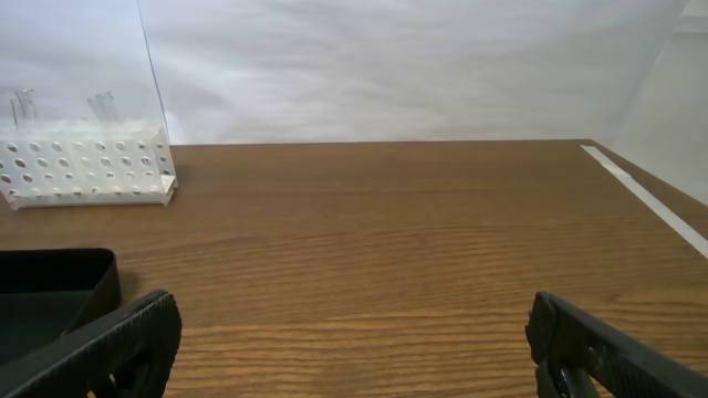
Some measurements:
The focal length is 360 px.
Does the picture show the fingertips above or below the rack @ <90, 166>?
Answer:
Below.
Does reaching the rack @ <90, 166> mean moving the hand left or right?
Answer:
Left.
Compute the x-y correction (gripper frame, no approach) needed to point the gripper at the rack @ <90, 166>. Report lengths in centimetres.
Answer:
Left: 31.1 cm, then down: 8.7 cm.
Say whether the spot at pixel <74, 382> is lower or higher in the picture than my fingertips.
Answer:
Lower.
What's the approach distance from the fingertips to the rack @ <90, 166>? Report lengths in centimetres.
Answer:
30.9 cm.
